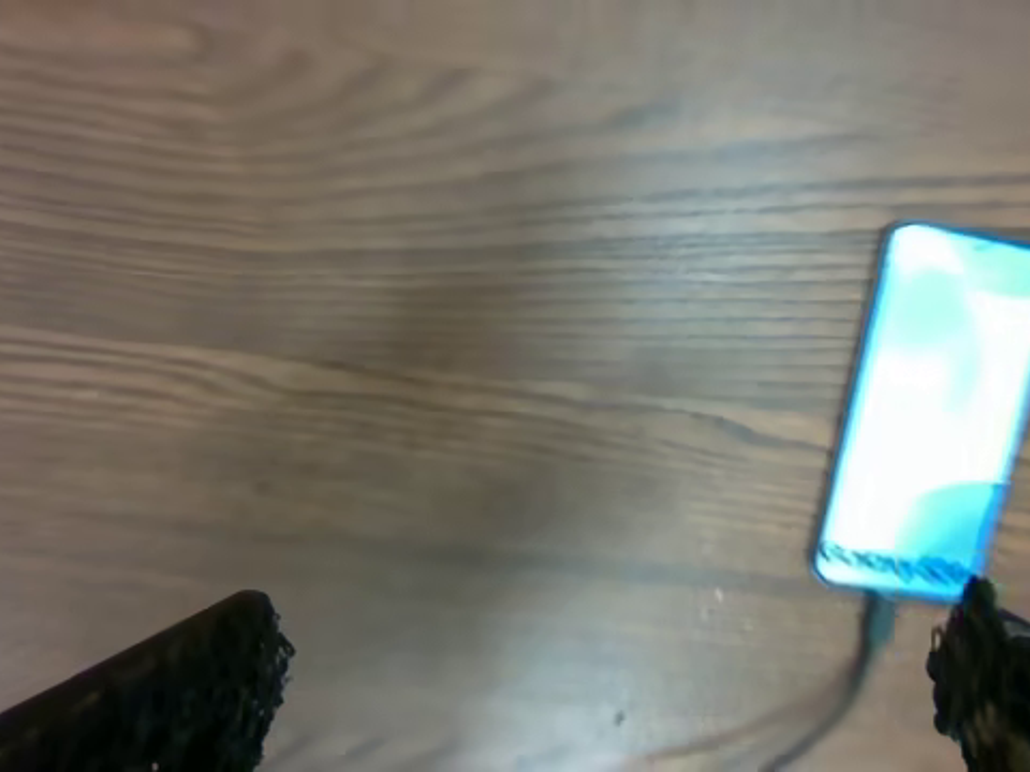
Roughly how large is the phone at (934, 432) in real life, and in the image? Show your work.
True span ≈ 15.7 cm
Endpoints: (898, 594), (979, 234)
Span in the image = √((979 − 898)² + (594 − 234)²) = 369 px
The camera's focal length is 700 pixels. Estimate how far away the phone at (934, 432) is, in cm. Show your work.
Depth = focal length × true span / span in the image = 700 × 15.7 / 369 = 29.8 cm
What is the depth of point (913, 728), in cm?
32.3
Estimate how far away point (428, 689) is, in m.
0.305
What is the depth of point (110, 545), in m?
0.287
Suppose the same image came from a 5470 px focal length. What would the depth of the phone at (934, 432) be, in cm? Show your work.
Depth = focal length × true span / span in the image = 5470 × 15.7 / 369 = 232.7 cm
